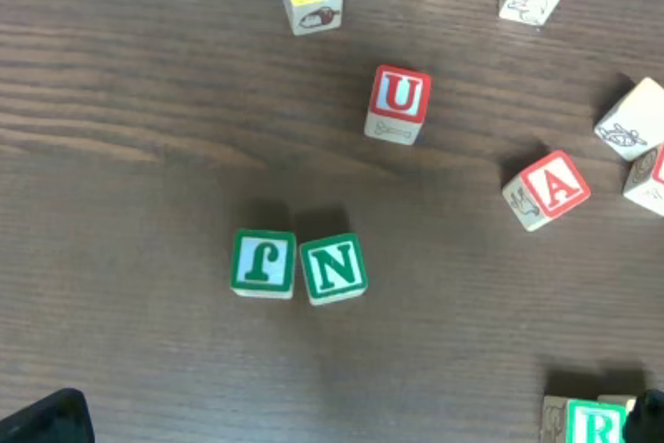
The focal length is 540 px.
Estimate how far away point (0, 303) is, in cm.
28.3
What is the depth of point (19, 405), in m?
0.27
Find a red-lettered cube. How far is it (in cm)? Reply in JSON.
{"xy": [546, 189], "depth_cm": 28.6}
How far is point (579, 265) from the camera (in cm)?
31.0
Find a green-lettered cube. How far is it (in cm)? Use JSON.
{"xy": [262, 260], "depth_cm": 26.7}
